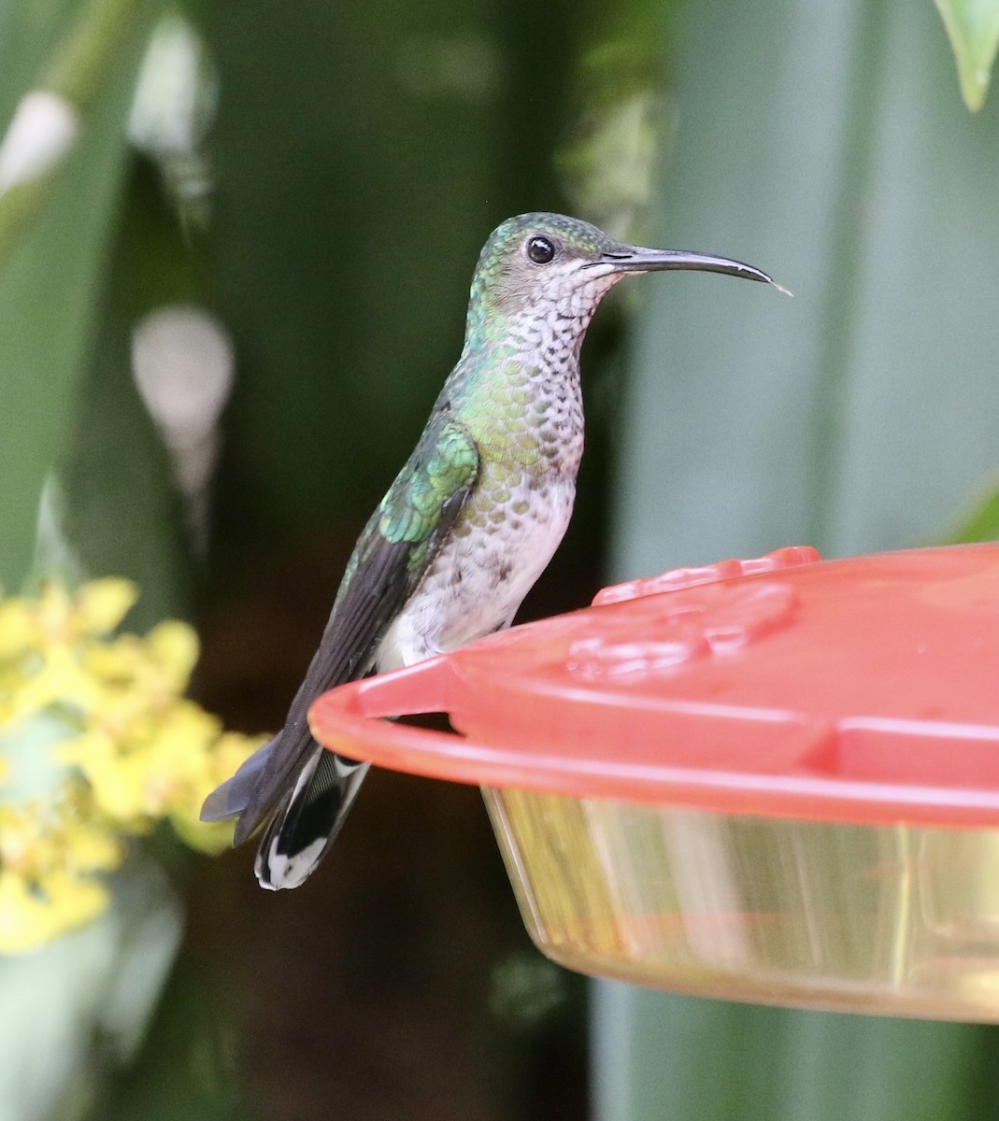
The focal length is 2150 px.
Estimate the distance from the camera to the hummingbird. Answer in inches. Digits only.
9.1
